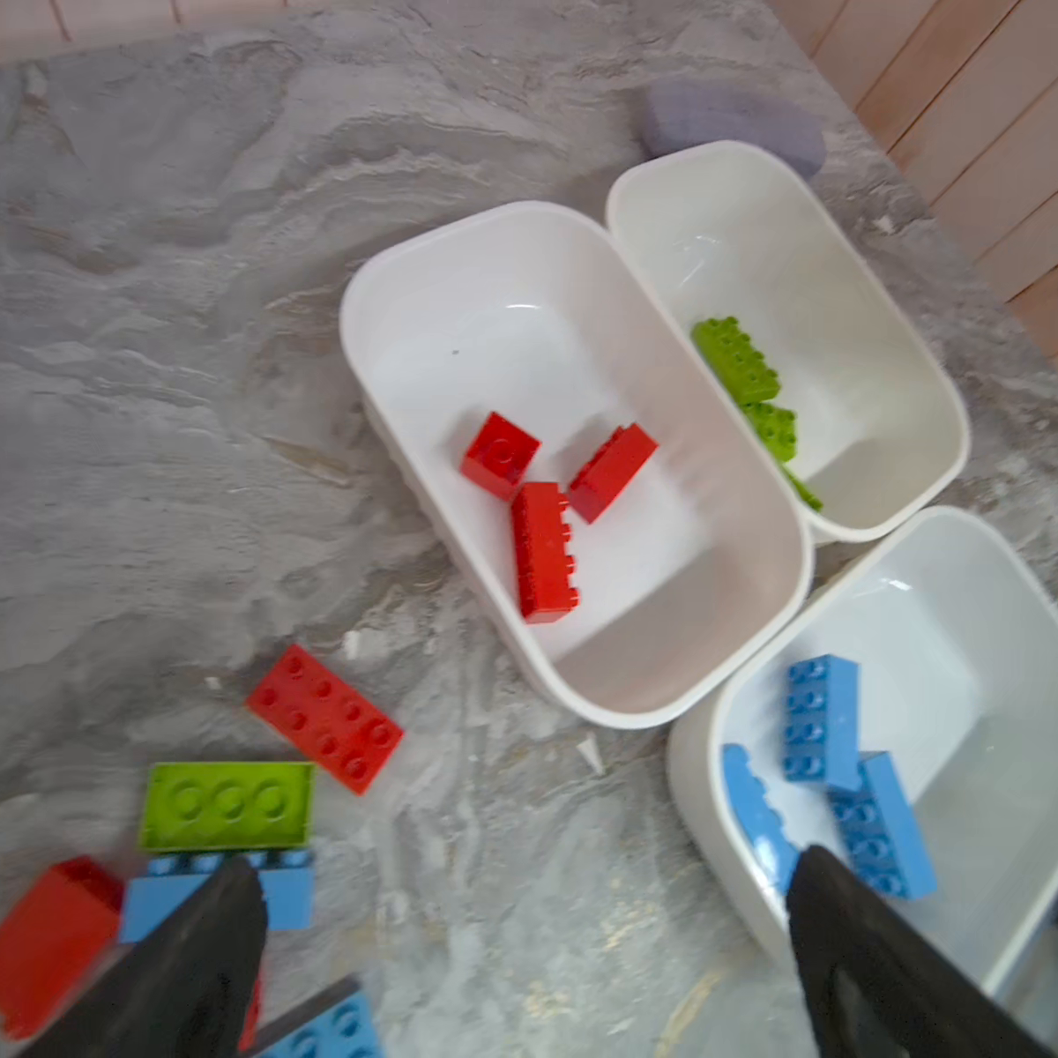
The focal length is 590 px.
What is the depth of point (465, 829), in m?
0.279
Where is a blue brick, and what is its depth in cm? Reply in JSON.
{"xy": [175, 875], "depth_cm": 22.4}
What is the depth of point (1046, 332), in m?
0.573
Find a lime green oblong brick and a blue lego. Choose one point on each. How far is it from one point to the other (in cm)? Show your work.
Lime green oblong brick: pixel (245, 802), depth ≈ 24.8 cm
Blue lego: pixel (874, 813), depth ≈ 30.2 cm
Difference across the image ≈ 29.7 cm
Depth difference = 30.2 − 24.8 = 5.4 cm
Total distance = √(difference across the image² + depth difference²) = √(29.7² + 5.4²) = 30.2 cm
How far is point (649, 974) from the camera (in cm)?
28.1
